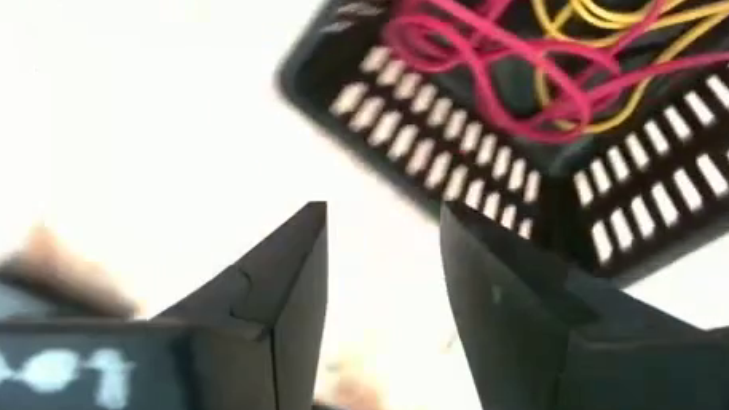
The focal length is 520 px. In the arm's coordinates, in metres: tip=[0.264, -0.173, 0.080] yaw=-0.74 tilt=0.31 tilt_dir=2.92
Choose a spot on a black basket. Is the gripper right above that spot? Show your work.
Black basket: at (466, 173)
Going straight down, the gripper lands at: (428, 100)
Offset right in the picture ≈ 0.015 m
Offset up in the picture ≈ -0.018 m
Picture right, in the arm's axes = (cos(yaw), sin(yaw)) = (cos(-0.74), sin(-0.74)) = (0.738, -0.674)
Picture up, in the arm's axes = (-sin(yaw), cos(yaw)) = (0.674, 0.738)
Move = offset right * picture right + offset up * picture up = 0.015 * (0.738, -0.674) + (-0.018) * (0.674, 0.738) = (-0.001, -0.023) m
New position = tip + move = (0.264, -0.173) + (-0.001, -0.023) = (0.263, -0.196) m
Length of the move = sqrt((-0.001)^2 + (-0.023)^2) = 0.023 m
Lined up (within 0.02 m)? 0.023 >= 0.02, so no
